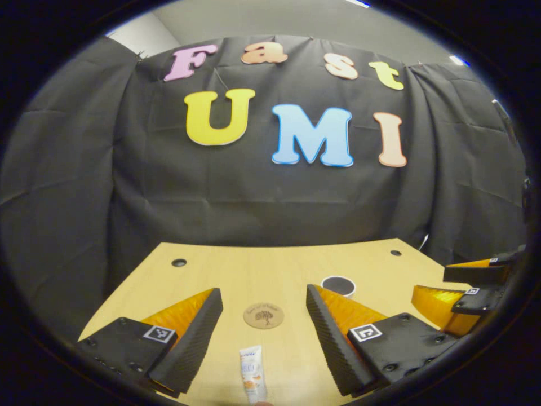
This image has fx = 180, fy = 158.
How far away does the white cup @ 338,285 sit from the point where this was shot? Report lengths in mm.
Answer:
382 millimeters
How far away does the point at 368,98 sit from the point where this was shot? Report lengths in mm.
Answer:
768 millimeters
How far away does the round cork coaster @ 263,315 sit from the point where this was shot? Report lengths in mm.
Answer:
363 millimeters
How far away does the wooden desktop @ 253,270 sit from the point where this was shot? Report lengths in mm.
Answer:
584 millimeters
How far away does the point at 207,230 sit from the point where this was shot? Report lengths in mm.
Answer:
878 millimeters
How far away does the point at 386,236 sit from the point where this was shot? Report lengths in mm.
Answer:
919 millimeters
